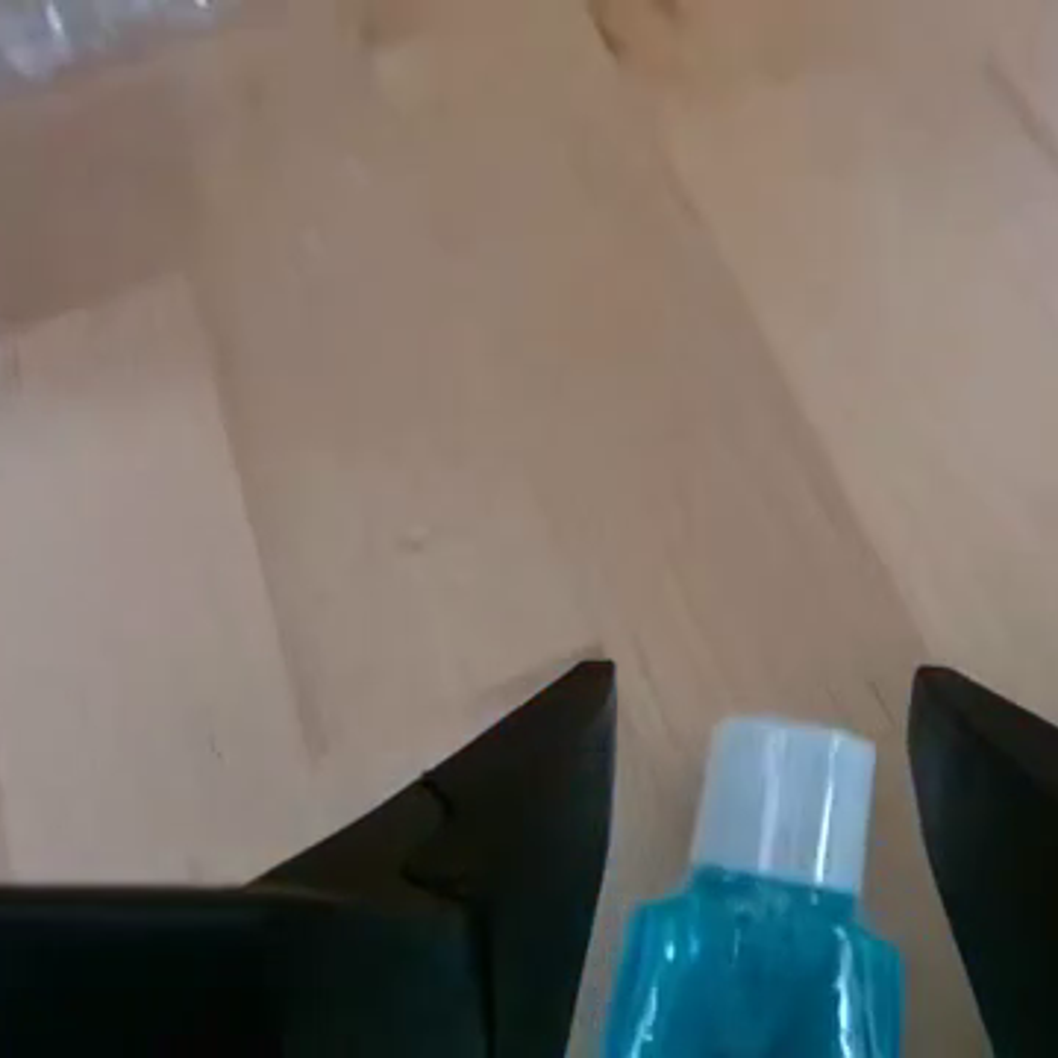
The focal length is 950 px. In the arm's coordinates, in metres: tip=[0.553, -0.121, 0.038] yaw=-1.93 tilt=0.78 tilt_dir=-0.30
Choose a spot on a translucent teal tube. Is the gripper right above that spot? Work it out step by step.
Translucent teal tube: pixel (753, 956)
Where the gripper would land: (757, 743)
Gap right in the image ≈ -0.002 m
Gap up in the image ≈ -0.026 m
Image right, in the arm's axes = (cos(yaw), sin(yaw)) = (cos(-1.93), sin(-1.93)) = (-0.352, -0.936)
Image up, in the arm's axes = (-sin(yaw), cos(yaw)) = (0.936, -0.352)
Move = gap right * image right + gap up * image up = -0.002 * (-0.352, -0.936) + (-0.026) * (0.936, -0.352) = (-0.024, 0.011) m
Goal = tip + move = (0.553, -0.121) + (-0.024, 0.011) = (0.529, -0.110) m
Distance to move = sqrt((-0.024)^2 + 0.011^2) = 0.026 m
Lined up (within 0.02 m)? 0.026 >= 0.02, so no
